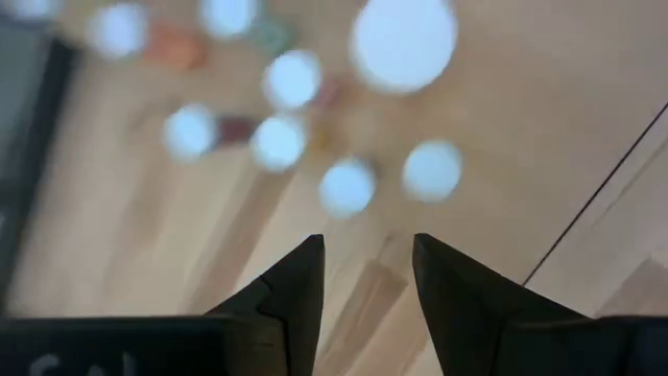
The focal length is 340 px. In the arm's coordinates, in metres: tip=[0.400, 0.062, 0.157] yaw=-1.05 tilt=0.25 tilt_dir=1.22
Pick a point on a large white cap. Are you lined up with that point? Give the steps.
Large white cap: at (191, 125)
Where the gripper would land: (382, 190)
Error right in the image ≈ -0.100 m
Error up in the image ≈ 0.042 m
Image right, in the arm's axes = (cos(yaw), sin(yaw)) = (cos(-1.05), sin(-1.05)) = (0.498, -0.867)
Image up, in the arm's axes = (-sin(yaw), cos(yaw)) = (0.867, 0.498)
Move = error right × image right + error up × image up = -0.100 × (0.498, -0.867) + 0.042 × (0.867, 0.498) = (-0.013, 0.108) m
Target = tip + move = (0.400, 0.062) + (-0.013, 0.108) = (0.387, 0.170) m
Distance to move = √((-0.013)² + 0.108²) = 0.109 m
Lined up (within 0.02 m)? 0.109 ≥ 0.02, so no
